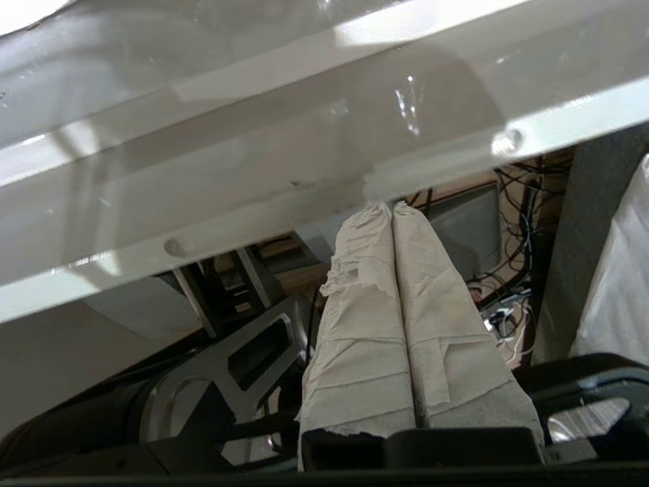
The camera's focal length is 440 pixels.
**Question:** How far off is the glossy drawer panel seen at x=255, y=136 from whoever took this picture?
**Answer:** About 157 mm.

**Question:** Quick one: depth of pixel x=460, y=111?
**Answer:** About 134 mm.

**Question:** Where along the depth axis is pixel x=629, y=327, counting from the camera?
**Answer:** About 741 mm.

